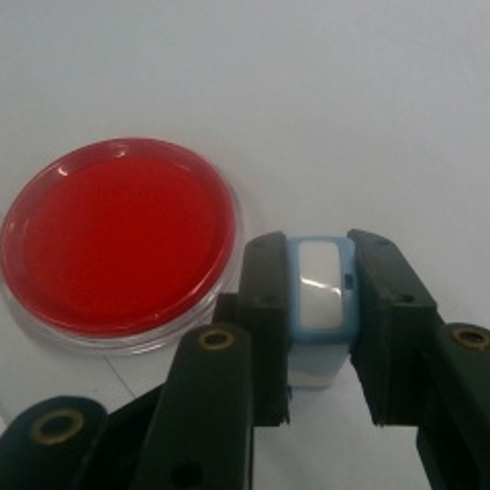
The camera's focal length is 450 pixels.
the round red dish grasp width (cm)	7.6
the round red dish range from camera (cm)	14.5
